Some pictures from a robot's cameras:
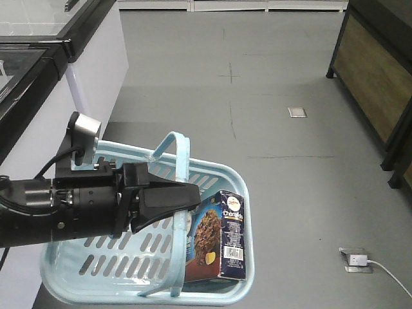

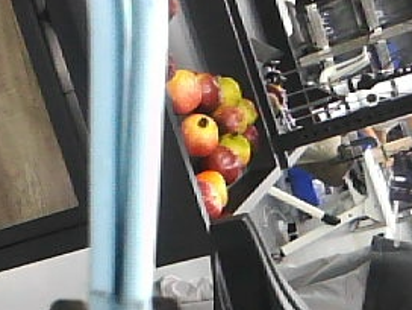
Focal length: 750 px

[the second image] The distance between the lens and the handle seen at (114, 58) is 0.3 feet.
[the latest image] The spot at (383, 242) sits 6.9 feet from the camera.
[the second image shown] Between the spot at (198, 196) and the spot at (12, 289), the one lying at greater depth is the spot at (12, 289).
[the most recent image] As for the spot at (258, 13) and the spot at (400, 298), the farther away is the spot at (258, 13).
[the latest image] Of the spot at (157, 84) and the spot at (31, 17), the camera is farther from the spot at (31, 17).
